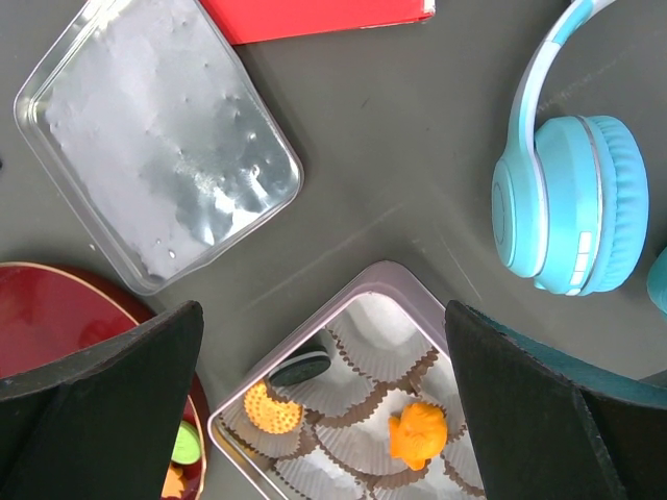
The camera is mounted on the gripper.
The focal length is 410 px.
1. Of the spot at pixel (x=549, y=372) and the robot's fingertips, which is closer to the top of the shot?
the robot's fingertips
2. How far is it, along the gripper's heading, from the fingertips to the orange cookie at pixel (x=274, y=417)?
1.1 in
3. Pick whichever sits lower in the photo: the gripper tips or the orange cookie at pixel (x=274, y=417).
the orange cookie at pixel (x=274, y=417)
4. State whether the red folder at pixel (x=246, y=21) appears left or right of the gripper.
left
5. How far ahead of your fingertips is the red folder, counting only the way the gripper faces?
7.6 in
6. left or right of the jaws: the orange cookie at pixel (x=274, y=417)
left
